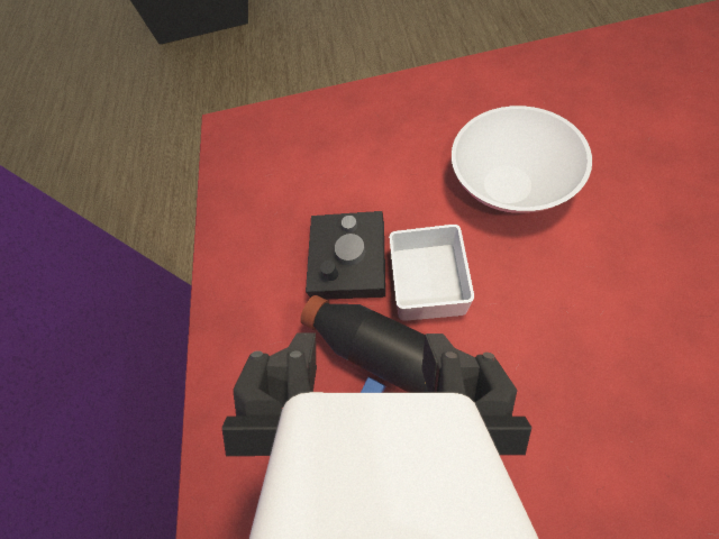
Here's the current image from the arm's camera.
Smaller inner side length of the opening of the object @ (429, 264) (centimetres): 6.1cm
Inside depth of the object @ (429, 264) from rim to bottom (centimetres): 3.7cm
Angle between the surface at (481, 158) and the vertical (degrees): 43 deg
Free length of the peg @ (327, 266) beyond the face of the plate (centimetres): 1.8cm
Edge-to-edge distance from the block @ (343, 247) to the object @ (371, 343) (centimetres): 0.5cm
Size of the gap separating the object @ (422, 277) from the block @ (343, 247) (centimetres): 0.7cm
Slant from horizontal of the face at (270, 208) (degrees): 0 deg
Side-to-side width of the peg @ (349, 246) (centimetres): 2.9cm
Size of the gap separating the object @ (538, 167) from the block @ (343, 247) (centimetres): 8.0cm
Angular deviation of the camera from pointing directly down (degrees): 25 deg
